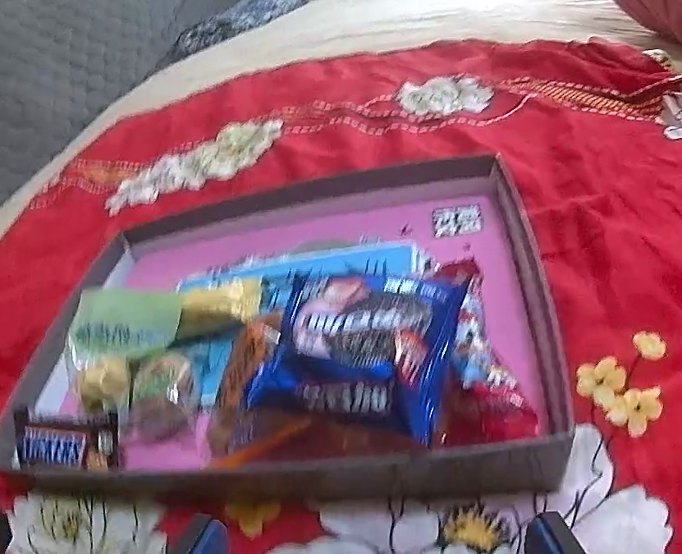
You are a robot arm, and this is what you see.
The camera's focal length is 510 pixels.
(1) Which one is deeper in the image, point (611, 299) or point (92, 52)?
(A) point (92, 52)
(B) point (611, 299)
Solution: A
(2) At what distance from the camera does point (464, 68) appear?
(A) 28.1 centimeters
(B) 52.9 centimeters
Solution: B
(3) how far away is point (557, 200) from the camera in this shot
(A) 63.3 centimeters
(B) 30.9 centimeters
Solution: B
(4) Guess how far point (447, 127) is from the lens.
(A) 22.1 centimeters
(B) 42.1 centimeters
Solution: B
(5) How far is point (207, 275) from me, looking through this camera?
(A) 71.9 centimeters
(B) 34.9 centimeters
Solution: B
(6) Depth to point (204, 192), please.
(A) 45.9 centimeters
(B) 205.6 centimeters
(C) 97.1 centimeters
(D) 21.7 centimeters
Solution: A
